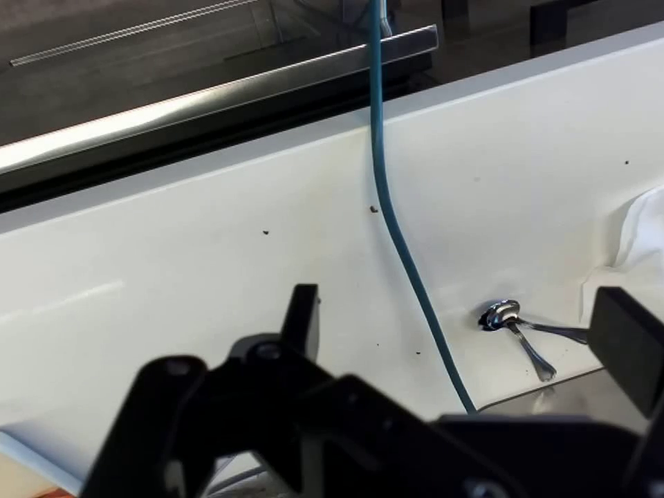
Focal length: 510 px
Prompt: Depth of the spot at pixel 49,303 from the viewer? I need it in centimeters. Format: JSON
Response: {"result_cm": 39.0}

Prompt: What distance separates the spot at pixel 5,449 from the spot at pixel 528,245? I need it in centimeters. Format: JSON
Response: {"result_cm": 48.0}

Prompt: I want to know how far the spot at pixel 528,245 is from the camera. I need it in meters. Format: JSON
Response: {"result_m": 0.470}

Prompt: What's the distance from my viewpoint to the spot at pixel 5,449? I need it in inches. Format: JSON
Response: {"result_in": 16.7}

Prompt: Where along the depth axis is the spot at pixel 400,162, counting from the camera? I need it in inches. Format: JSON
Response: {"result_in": 15.7}

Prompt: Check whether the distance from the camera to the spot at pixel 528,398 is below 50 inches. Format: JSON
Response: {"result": true}

